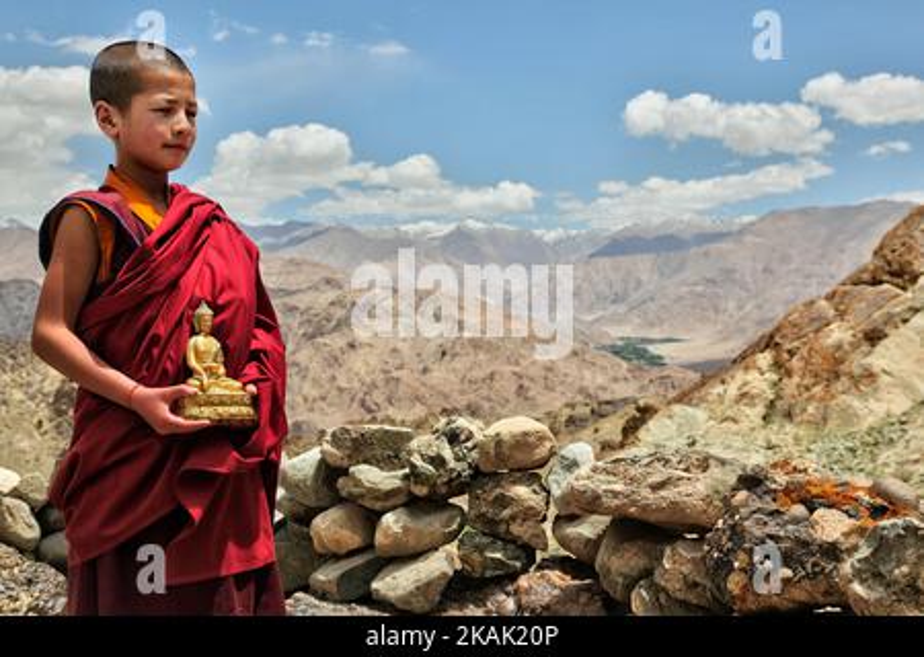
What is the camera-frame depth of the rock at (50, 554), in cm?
764.5
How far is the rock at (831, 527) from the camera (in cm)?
523.4
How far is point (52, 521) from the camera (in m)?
7.840
